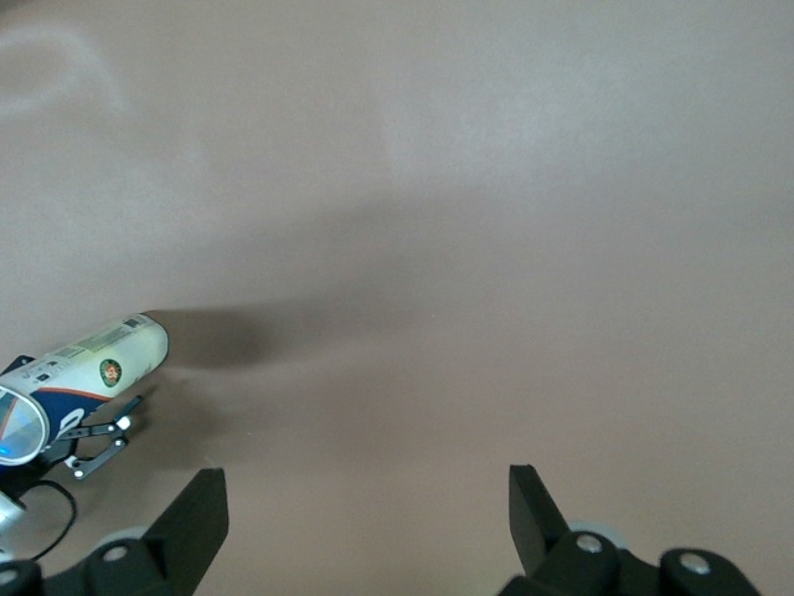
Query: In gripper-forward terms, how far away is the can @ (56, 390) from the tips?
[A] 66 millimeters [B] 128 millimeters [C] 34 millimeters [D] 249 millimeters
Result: D
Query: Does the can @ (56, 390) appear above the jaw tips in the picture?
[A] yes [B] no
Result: A
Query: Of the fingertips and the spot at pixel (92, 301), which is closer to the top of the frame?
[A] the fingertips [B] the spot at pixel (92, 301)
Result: B
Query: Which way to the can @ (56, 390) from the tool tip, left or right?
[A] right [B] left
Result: B
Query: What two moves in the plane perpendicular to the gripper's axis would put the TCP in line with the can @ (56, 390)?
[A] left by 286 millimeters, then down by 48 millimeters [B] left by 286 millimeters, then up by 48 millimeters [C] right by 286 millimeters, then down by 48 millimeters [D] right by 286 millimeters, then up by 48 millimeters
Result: A
